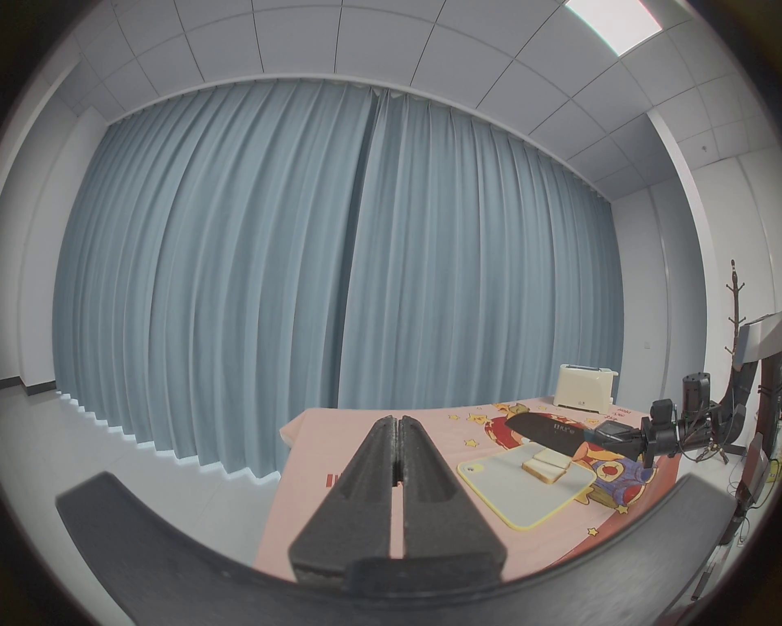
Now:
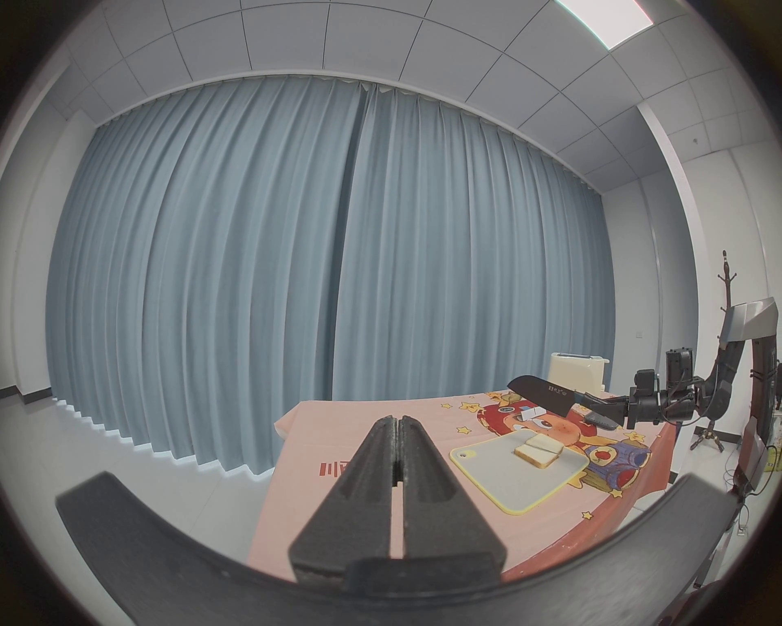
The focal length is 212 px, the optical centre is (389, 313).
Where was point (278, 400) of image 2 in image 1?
[284, 404]
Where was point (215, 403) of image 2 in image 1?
[220, 404]
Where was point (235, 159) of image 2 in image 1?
[246, 162]
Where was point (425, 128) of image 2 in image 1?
[436, 134]
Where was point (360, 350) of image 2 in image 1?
[367, 356]
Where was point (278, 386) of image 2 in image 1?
[284, 390]
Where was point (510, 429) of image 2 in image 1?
[517, 443]
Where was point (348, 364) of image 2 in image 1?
[355, 370]
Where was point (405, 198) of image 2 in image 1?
[415, 204]
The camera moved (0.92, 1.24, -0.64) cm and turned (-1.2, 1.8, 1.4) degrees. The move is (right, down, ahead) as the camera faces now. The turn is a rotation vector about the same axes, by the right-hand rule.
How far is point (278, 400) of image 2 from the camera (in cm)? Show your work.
Same point in image 1: (284, 404)
Lens distortion: too large to triangulate
Depth ~ 101.1 cm
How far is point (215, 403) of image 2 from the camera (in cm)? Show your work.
Same point in image 1: (220, 404)
Lens distortion: too large to triangulate
Depth ~ 93.5 cm
